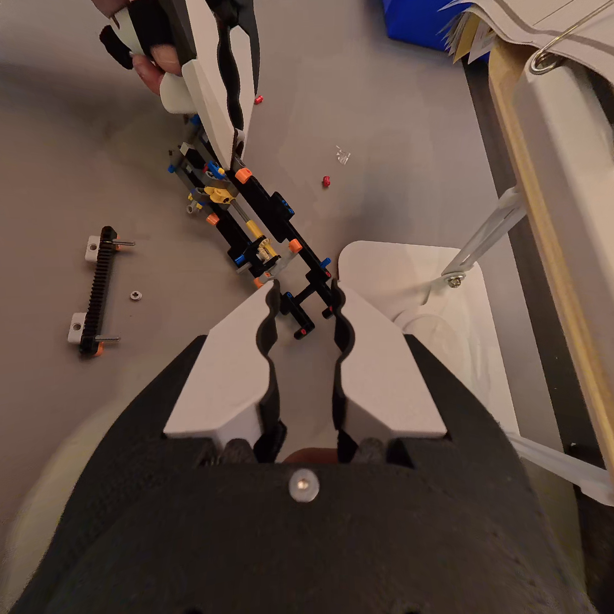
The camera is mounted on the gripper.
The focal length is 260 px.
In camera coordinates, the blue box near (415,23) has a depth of fourteen inches.
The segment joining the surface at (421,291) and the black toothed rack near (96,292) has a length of eleven inches.
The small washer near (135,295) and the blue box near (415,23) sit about twenty inches from each other.
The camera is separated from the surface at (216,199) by eight inches.
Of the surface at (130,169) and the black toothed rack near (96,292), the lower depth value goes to the black toothed rack near (96,292).
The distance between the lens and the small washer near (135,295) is eight inches.
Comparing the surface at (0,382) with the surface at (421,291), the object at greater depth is the surface at (421,291).
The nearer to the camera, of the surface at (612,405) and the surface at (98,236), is the surface at (612,405).
